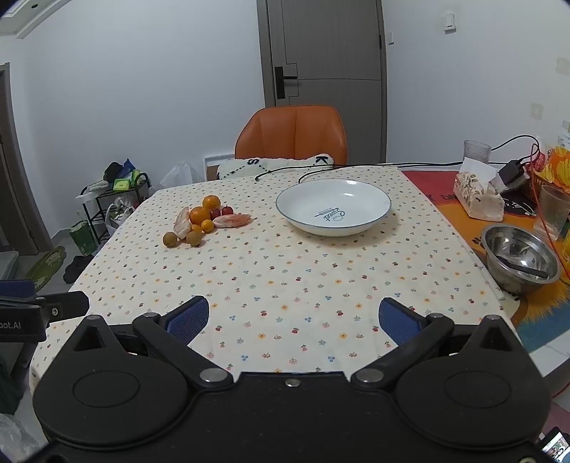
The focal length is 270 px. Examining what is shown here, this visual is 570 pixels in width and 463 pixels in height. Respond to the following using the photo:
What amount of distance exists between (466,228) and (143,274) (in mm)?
570

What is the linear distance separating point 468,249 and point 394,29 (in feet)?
5.52

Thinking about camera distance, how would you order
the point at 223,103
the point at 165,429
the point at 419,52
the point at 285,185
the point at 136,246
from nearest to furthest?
the point at 165,429 < the point at 136,246 < the point at 285,185 < the point at 419,52 < the point at 223,103

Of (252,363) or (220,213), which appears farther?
(220,213)

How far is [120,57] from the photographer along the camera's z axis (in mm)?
1347

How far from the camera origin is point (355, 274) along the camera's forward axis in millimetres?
347

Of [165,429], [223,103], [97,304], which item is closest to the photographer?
[165,429]

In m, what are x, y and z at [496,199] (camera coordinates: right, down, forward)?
(0.410, -0.072, 0.419)

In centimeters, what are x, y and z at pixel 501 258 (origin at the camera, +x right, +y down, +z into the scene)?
(32.2, 3.5, 31.6)

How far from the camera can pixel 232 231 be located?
469 mm

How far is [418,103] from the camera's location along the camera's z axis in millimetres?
1265

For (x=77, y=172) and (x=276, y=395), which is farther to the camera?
(x=77, y=172)

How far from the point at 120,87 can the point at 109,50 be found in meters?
0.36

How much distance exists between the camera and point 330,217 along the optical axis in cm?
47.8

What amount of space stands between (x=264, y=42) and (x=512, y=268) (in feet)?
6.03

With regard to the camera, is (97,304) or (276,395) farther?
(97,304)

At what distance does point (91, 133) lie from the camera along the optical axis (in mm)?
1609

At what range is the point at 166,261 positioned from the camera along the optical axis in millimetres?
402

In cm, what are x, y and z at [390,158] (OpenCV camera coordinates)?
(72.4, -57.4, 183.3)

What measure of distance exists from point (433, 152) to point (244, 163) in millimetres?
978

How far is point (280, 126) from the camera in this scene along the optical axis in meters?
1.05

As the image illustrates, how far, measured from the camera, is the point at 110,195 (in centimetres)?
169.0

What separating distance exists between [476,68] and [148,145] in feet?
6.94
